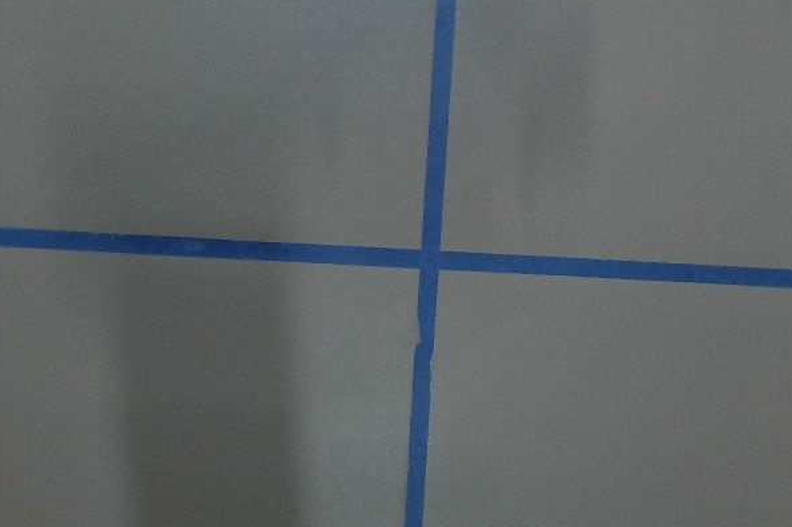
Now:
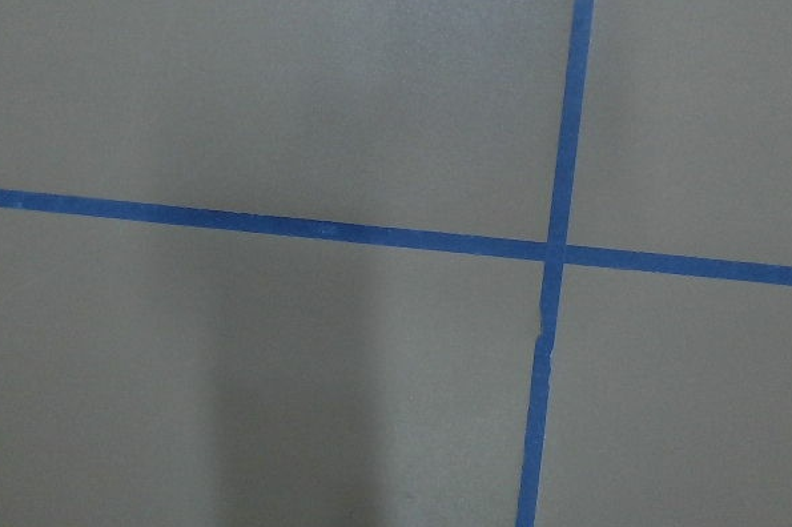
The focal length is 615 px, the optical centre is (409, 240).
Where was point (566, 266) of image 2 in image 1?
[440, 273]
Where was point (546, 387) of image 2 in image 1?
[427, 395]
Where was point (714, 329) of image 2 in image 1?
[589, 327]
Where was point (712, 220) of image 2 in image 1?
[583, 219]
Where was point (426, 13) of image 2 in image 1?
[284, 18]
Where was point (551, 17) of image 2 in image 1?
[414, 20]
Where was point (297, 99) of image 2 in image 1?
[152, 111]
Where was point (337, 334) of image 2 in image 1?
[211, 354]
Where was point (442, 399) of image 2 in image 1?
[324, 413]
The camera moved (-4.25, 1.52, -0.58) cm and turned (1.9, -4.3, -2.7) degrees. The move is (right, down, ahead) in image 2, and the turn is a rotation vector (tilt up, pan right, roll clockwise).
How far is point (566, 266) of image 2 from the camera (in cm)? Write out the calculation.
Same point in image 1: (440, 273)
Lens distortion: small
With the camera's turn undone = (440, 273) rotated by (-1.9, 4.3, 2.7) degrees = (485, 296)
Shift in x = 485 − 566 = -81 px
Pixels from centre = 485 − 409 = 76 px
Depth = (focal length × move right − pixels from centre × move ahead) / shift = (615 × (-4.25) − 76 × (-0.58)) / (-81) = (-2613.75 − (-44.08)) / (-81) = -2569.67 / (-81) = 31.7 cm
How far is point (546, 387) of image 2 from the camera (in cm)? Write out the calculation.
Same point in image 1: (427, 395)
Lens distortion: small
With the camera's turn undone = (427, 395) rotated by (-1.9, 4.3, 2.7) degrees = (466, 419)
Shift in x = 466 − 546 = -80 px
Pixels from centre = 466 − 409 = 57 px
Depth = (focal length × move right − pixels from centre × move ahead) / shift = (615 × (-4.25) − 57 × (-0.58)) / (-80) = (-2613.75 − (-33.06)) / (-80) = -2580.69 / (-80) = 32.3 cm
